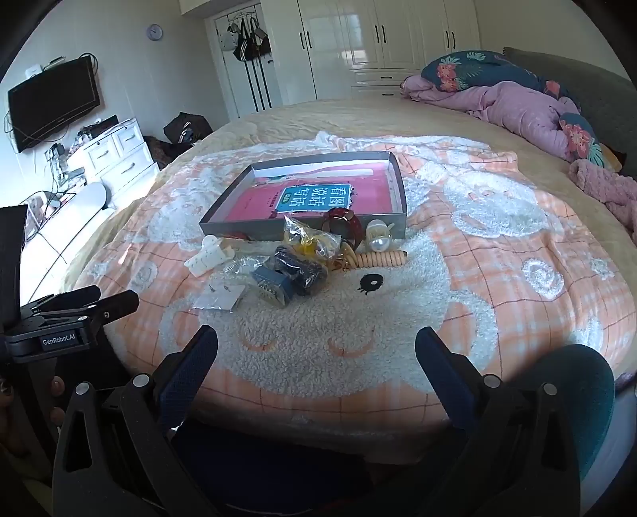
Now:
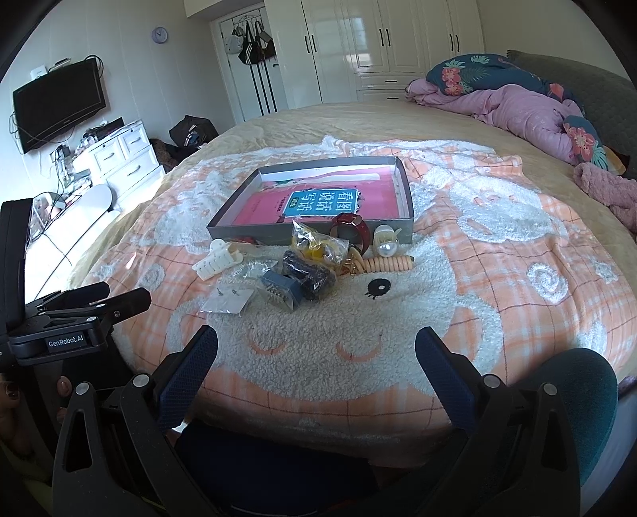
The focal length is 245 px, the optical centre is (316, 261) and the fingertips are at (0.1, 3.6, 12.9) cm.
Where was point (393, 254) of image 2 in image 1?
[385, 249]
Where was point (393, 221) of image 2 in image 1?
[385, 216]
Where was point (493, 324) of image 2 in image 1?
[488, 320]
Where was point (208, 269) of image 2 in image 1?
[200, 265]
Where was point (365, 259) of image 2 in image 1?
[358, 254]
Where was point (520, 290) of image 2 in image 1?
[514, 285]
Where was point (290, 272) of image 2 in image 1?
[281, 268]
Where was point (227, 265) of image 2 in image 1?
[219, 261]
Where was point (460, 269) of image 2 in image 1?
[454, 264]
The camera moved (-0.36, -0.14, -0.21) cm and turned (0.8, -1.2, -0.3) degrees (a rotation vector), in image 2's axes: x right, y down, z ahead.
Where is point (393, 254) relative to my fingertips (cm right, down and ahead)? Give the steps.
Match in image 1: (385, 249)
Lens distortion: small
Corrected for the turn = (385, 249) rotated by (-0.8, 1.2, 0.3) degrees = (391, 253)
Parallax in x = 391 - 393 = -2 px, too small to triangulate
Depth ≈ 29.5 cm
Right of the camera ≈ 9.5 cm
Down from the camera ≈ -0.9 cm
Offset = (right, down, depth) - fingertips = (9.5, -0.9, 29.5) - (0.1, 3.6, 12.9) = (9.4, -4.5, 16.6) cm
Between the fingers? no
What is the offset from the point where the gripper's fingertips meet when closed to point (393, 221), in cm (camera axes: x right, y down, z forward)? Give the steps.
Match in image 1: (385, 216)
Lens distortion: small
Corrected for the turn = (385, 216) rotated by (-0.8, 1.2, 0.3) degrees = (391, 220)
Parallax in x = 391 - 393 = -2 px, too small to triangulate
Depth ≈ 28.9 cm
Right of the camera ≈ 9.5 cm
Down from the camera ≈ -5.0 cm
Offset = (right, down, depth) - fingertips = (9.5, -5.0, 28.9) - (0.1, 3.6, 12.9) = (9.4, -8.6, 16.0) cm
Between the fingers? no
